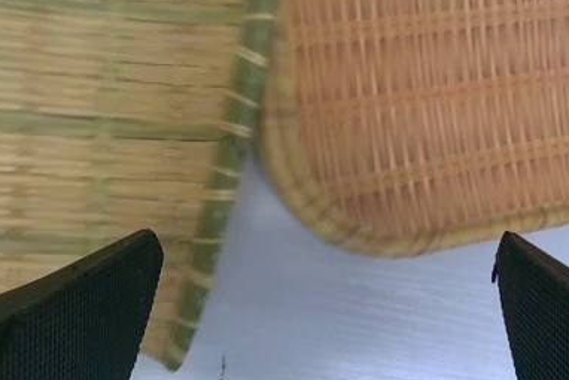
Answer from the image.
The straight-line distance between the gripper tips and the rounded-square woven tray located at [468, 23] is 15 cm.
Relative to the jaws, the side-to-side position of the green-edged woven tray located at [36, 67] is 11 cm to the left.
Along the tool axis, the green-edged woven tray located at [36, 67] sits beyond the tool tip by 8 cm.
